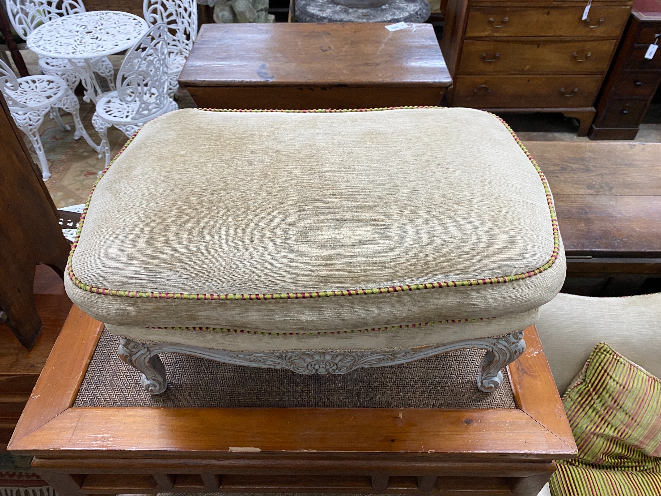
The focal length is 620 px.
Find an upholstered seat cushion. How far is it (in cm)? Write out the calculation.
Pixel: (319, 231)
Edge pixels: (77, 242), (553, 223)
Size in pixels = sqrt((553 - 77)^2 + (242 - 223)^2) = 476 px
Actual size ≈ 63.0 cm
Distance = focal length * actual size / size in pixels = 620 * 63.0 / 476 = 82.1 cm
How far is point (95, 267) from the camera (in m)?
0.804
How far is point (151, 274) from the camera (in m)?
0.790
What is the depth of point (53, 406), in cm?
100.3
